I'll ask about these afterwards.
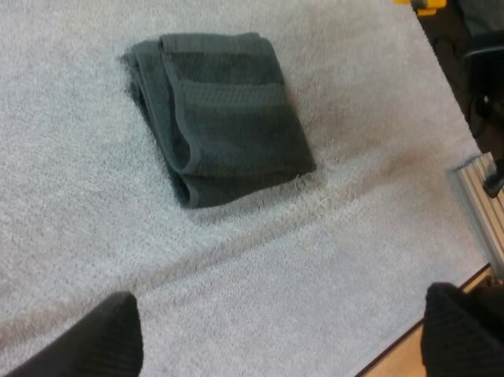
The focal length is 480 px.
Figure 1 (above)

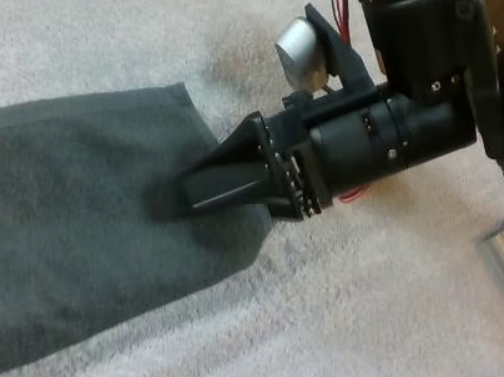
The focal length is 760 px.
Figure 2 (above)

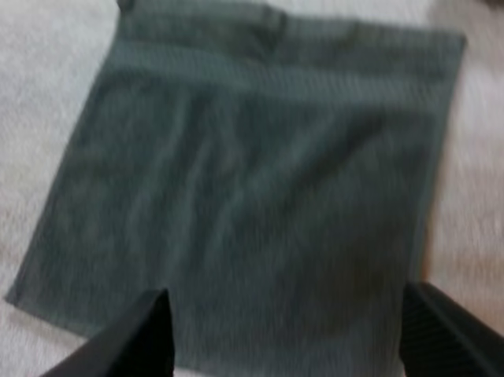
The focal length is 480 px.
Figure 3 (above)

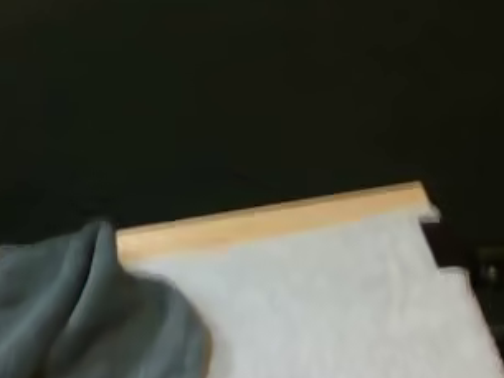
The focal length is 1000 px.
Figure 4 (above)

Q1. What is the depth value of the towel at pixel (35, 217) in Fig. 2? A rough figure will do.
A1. ~44 cm

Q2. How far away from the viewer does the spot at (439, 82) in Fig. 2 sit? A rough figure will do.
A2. ~39 cm

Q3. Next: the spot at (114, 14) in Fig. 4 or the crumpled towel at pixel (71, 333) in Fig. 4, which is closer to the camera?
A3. The crumpled towel at pixel (71, 333) in Fig. 4

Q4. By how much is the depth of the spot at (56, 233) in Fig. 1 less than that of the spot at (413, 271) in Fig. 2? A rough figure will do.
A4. 24 cm

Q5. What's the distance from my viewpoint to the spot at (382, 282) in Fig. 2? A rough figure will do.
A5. ~57 cm

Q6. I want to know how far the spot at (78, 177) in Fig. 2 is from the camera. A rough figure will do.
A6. ~46 cm

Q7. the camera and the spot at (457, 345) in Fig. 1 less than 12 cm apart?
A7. Yes

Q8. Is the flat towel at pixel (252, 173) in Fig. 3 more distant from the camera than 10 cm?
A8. Yes

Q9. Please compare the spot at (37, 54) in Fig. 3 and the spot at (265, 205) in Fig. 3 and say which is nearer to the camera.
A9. The spot at (265, 205) in Fig. 3

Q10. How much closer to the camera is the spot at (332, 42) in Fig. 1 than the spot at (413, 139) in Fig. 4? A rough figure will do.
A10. 85 cm

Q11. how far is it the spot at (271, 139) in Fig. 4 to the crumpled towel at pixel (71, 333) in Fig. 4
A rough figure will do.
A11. ~73 cm

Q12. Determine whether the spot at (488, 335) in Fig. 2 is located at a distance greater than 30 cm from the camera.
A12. Yes

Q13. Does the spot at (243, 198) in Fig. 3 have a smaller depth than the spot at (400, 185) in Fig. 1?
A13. Yes

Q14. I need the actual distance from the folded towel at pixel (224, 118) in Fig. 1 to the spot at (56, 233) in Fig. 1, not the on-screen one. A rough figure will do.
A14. ~18 cm

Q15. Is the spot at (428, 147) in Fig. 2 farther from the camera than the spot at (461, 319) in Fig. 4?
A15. No

